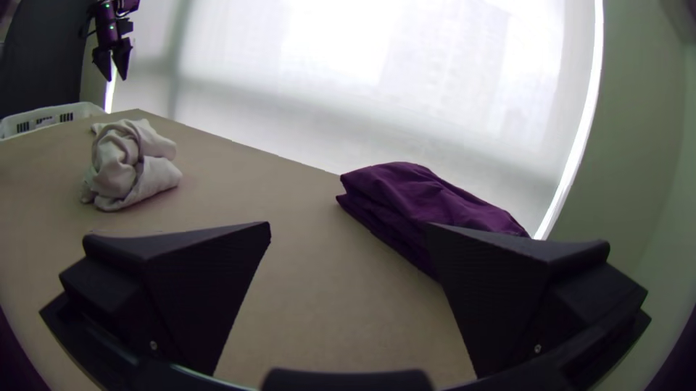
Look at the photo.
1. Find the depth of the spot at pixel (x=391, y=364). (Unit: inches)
It's about 6.3 in away.
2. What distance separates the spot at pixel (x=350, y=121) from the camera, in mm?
It's about 614 mm away.
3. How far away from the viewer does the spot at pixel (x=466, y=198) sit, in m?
Maybe 0.369 m.
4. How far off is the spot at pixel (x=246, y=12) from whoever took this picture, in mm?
Looks like 579 mm.
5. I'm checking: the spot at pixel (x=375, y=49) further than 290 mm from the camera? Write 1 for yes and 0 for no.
1
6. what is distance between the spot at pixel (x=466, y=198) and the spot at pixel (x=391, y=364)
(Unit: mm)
The distance is about 285 mm.
